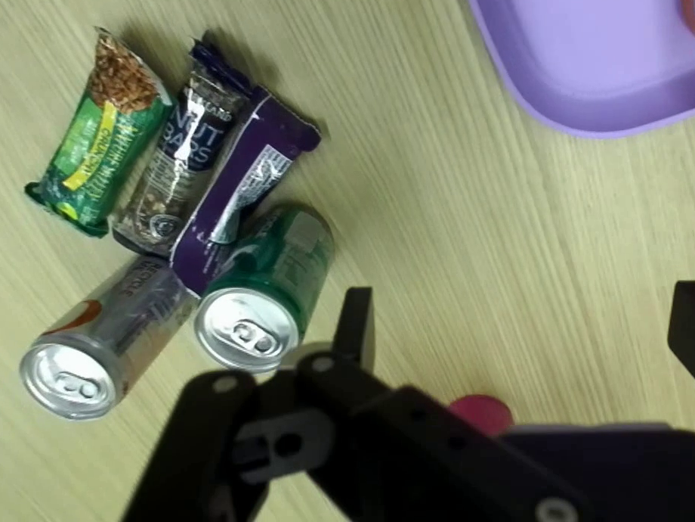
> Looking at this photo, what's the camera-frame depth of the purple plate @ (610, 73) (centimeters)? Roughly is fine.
31 centimeters
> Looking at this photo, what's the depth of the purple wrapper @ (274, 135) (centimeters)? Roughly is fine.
32 centimeters
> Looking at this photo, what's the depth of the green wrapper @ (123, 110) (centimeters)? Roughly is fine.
31 centimeters
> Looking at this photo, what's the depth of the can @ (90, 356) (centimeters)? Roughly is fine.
29 centimeters
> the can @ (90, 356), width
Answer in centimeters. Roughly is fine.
5 centimeters
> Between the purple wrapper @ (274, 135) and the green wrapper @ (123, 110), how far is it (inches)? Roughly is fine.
3 inches
